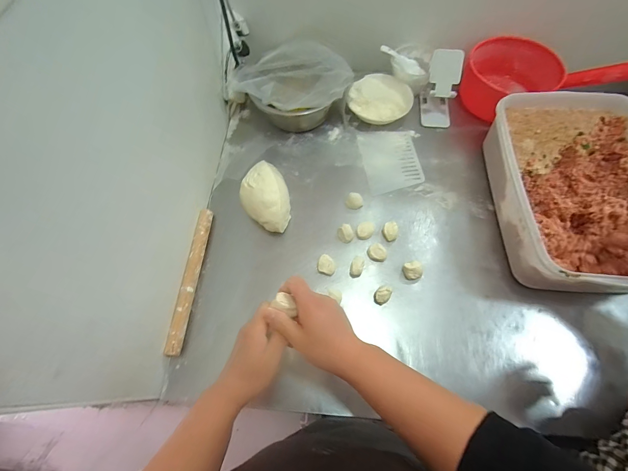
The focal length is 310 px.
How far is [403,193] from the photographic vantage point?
62.7 centimetres

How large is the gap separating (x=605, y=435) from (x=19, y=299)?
29.57 inches

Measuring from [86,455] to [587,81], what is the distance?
175.1 centimetres

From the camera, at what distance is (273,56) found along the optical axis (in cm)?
69.1

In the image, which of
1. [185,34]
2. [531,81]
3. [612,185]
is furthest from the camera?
[531,81]

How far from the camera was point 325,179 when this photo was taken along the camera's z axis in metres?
0.646

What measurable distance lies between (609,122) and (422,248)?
440 millimetres

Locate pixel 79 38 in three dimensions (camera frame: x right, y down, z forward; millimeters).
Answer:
(-249, -209, 328)

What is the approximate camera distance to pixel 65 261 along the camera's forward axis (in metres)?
0.334

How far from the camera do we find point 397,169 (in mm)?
648

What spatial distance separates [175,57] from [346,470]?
1.876ft

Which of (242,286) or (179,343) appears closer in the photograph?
(179,343)

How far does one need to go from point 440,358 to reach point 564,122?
0.505 m

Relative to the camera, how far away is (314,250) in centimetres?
58.6

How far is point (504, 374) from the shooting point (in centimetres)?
48.5

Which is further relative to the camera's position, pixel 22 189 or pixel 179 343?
pixel 179 343

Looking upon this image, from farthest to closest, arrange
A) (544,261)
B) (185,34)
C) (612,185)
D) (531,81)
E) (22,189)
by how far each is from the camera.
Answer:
(531,81) > (612,185) > (185,34) > (544,261) > (22,189)

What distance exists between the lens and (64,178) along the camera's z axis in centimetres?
34.0

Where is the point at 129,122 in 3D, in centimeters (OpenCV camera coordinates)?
(-24.6, -15.0, 41.1)

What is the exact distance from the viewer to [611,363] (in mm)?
479

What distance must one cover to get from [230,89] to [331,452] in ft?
2.258

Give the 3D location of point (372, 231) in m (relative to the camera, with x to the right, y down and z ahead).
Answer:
(0.109, -0.007, 0.576)
